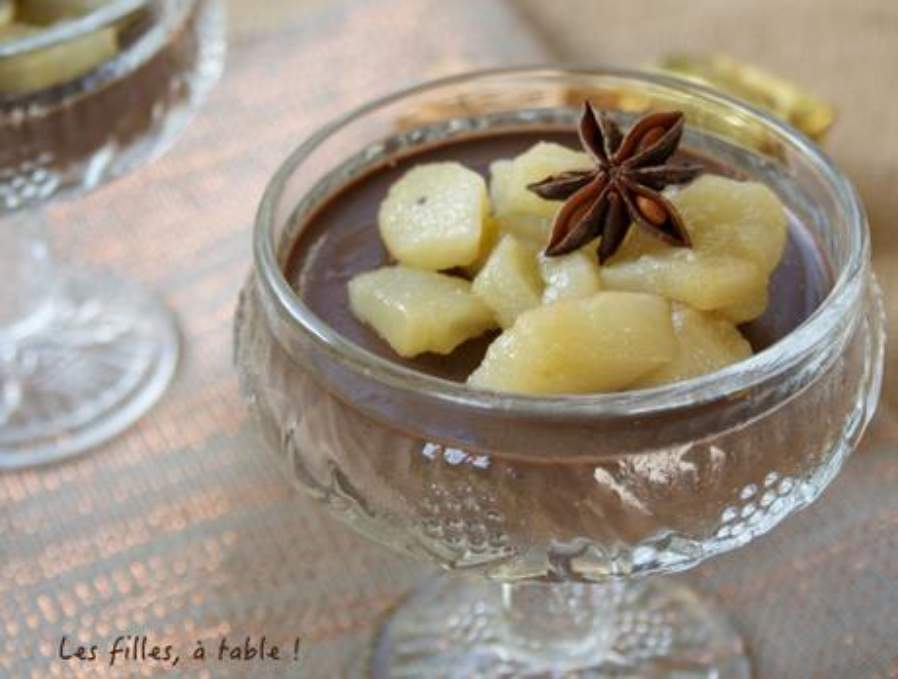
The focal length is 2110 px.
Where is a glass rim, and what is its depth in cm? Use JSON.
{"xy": [574, 404], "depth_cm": 27.9}
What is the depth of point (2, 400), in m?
0.424
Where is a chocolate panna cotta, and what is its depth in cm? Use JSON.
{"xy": [559, 258], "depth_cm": 30.5}
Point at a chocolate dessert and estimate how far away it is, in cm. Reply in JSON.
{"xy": [364, 250], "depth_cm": 33.0}
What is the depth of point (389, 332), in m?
0.306
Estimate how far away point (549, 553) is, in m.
0.296
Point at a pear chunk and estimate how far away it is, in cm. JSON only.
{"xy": [580, 346], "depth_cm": 28.5}
